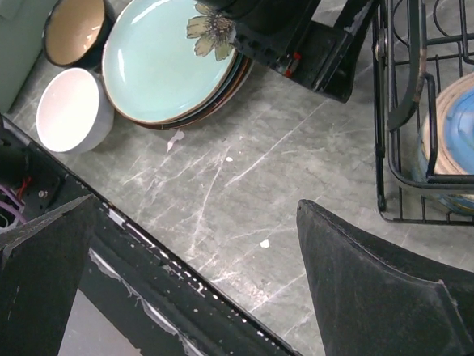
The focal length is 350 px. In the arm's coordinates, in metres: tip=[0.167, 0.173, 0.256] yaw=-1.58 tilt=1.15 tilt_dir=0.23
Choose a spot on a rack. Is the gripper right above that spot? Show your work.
Rack: at (445, 10)
Going straight down, the gripper lands at: (314, 224)
Gap right in the image: about 0.140 m
Gap up in the image: about 0.206 m
Image right, in the arm's axes = (cos(yaw), sin(yaw)) = (cos(-1.58), sin(-1.58)) = (-0.009, -1.000)
Image up, in the arm's axes = (-sin(yaw), cos(yaw)) = (1.000, -0.009)
Move = gap right * image right + gap up * image up = 0.140 * (-0.009, -1.000) + 0.206 * (1.000, -0.009) = (0.205, -0.142) m
Target = tip + move = (0.167, 0.173) + (0.205, -0.142) = (0.372, 0.031) m
Length of the move = sqrt(0.205^2 + (-0.142)^2) = 0.249 m
Lined up (within 0.02 m)? 0.249 >= 0.02, so no
